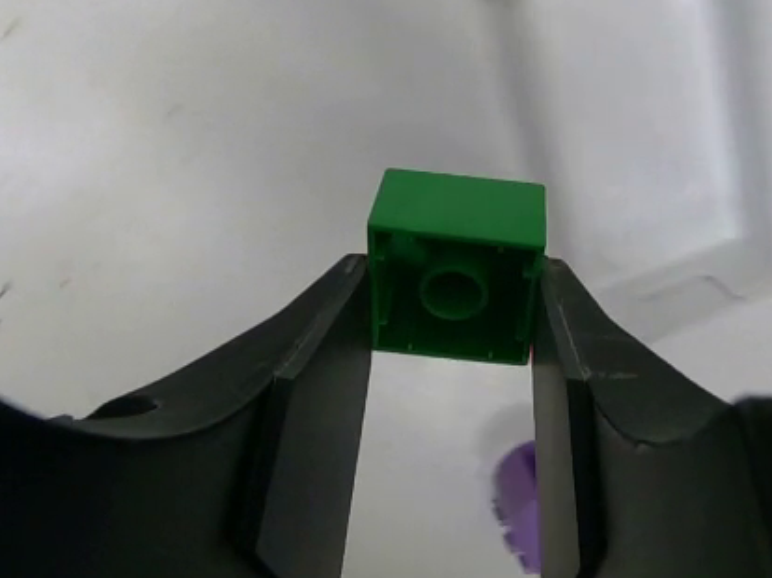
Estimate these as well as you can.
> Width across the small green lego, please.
32 millimetres.
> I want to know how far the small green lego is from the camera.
138 millimetres.
